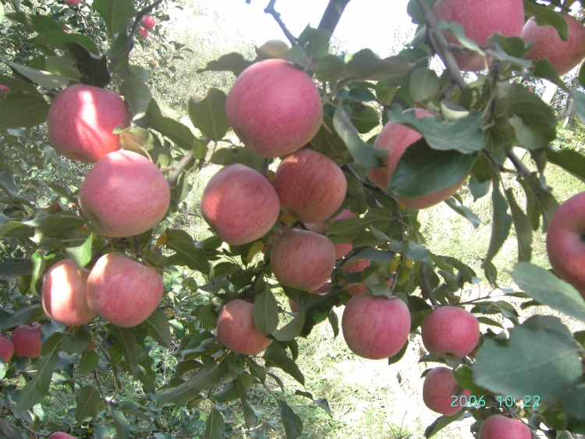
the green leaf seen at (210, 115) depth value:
68.5 centimeters
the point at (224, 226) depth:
68.0 centimeters
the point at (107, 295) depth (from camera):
65.9 centimeters
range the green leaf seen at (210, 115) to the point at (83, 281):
20.4 centimeters
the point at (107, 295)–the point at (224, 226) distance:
12.6 centimeters
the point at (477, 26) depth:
61.9 centimeters
